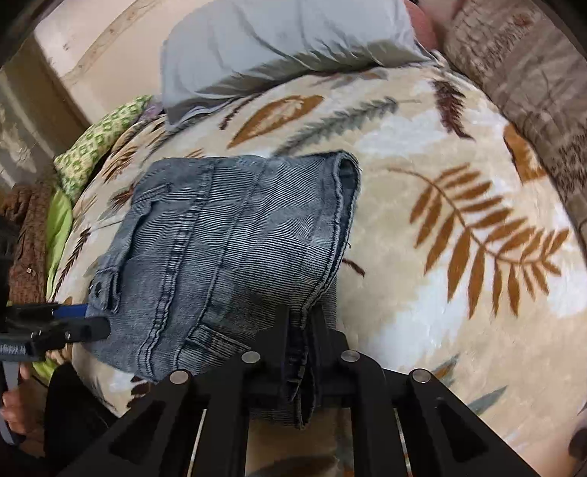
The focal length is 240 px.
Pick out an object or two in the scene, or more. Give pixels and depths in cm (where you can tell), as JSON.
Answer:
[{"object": "pants", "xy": [224, 233], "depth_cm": 14.3}, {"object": "green patterned cloth", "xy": [98, 150]}]

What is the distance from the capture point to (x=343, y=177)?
0.159 metres

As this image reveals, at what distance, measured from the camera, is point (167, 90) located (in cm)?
42.1

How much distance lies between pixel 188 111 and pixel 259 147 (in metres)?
0.315

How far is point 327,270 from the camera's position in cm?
12.5

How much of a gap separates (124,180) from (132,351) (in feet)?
1.561

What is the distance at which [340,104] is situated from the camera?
0.305 metres

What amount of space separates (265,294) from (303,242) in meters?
0.036

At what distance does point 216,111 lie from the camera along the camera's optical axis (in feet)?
1.492

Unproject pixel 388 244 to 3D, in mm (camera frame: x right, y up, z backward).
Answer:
(67, -4, -155)

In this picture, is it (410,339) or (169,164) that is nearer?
(410,339)

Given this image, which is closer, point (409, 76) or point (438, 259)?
point (438, 259)

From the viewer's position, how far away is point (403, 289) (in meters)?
0.133

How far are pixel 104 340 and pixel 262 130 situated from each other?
32.5 cm

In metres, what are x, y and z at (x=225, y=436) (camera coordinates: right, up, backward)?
(-0.017, -0.048, -0.040)

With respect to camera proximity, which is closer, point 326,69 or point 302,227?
point 302,227

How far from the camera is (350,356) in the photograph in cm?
7.4

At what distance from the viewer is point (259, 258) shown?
5.19 inches
